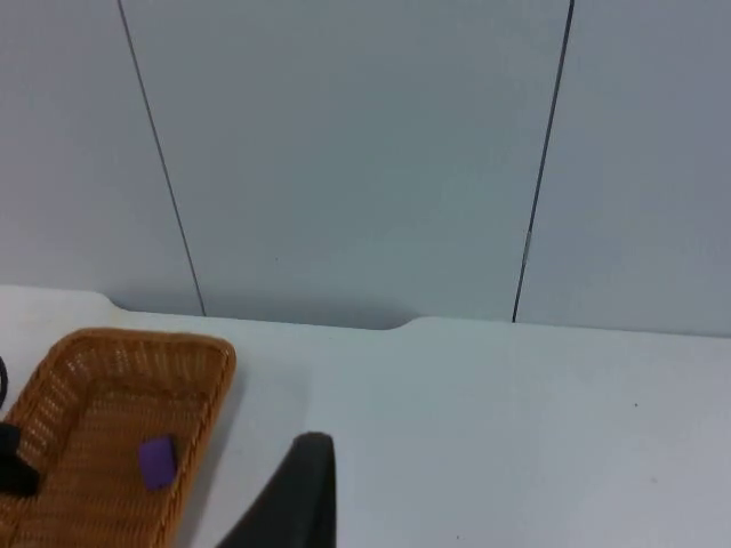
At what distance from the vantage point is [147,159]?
0.74 metres

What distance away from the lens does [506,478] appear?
2.284ft

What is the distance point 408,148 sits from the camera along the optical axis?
0.68 meters

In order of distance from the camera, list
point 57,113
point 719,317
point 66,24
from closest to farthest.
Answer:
point 66,24 → point 57,113 → point 719,317

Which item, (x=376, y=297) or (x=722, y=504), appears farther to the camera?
(x=376, y=297)

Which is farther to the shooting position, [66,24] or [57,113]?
[57,113]

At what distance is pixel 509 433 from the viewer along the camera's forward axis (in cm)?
73.5

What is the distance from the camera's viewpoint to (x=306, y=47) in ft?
2.04

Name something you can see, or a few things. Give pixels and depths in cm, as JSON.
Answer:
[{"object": "basket", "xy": [109, 428], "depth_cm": 74.1}]

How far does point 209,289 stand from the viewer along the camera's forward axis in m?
0.88

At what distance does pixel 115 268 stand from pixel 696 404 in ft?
2.28

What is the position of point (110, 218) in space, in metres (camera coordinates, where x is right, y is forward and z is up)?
(-0.295, 0.816, 0.088)

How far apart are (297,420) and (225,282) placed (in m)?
0.22

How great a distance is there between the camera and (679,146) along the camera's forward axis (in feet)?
2.10

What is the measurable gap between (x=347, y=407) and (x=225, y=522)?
0.18 meters

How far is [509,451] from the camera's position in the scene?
71.9 cm

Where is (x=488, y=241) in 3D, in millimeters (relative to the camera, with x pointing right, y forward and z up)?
(135, 757, 57)

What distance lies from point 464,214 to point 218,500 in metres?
0.38
